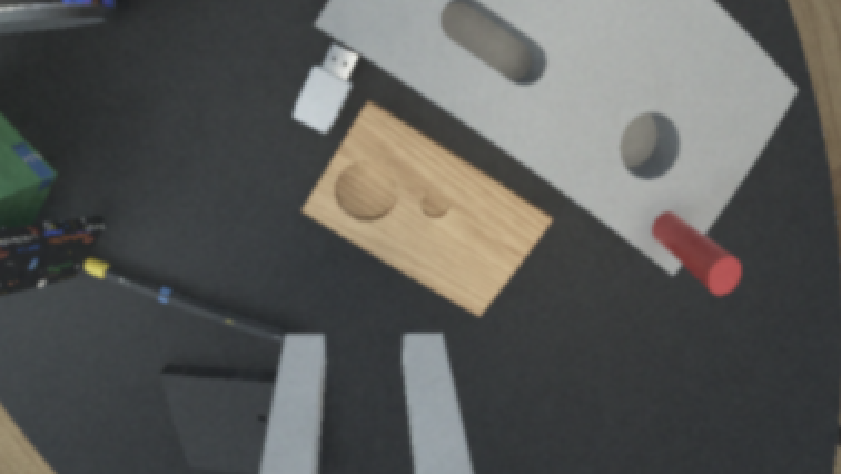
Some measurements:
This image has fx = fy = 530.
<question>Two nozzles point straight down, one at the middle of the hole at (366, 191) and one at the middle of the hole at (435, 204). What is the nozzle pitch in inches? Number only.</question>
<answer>1.2</answer>
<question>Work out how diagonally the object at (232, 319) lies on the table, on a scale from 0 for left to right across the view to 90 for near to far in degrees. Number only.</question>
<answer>18</answer>
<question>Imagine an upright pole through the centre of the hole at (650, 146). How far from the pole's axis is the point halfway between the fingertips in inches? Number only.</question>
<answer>4.6</answer>
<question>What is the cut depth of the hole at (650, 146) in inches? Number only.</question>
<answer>0.9</answer>
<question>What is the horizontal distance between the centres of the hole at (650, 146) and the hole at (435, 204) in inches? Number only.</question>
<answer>3.6</answer>
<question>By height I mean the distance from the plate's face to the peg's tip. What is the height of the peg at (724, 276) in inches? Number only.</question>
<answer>2.0</answer>
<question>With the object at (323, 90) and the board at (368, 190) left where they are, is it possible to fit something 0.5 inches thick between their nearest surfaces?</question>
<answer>No</answer>
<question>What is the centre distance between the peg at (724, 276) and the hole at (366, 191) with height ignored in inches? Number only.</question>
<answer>5.0</answer>
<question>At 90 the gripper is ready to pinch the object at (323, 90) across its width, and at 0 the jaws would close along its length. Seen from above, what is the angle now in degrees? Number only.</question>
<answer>64</answer>
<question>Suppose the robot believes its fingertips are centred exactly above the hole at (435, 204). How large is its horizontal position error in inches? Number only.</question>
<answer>1.0</answer>
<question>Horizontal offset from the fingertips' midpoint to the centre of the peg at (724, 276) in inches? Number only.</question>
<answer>4.7</answer>
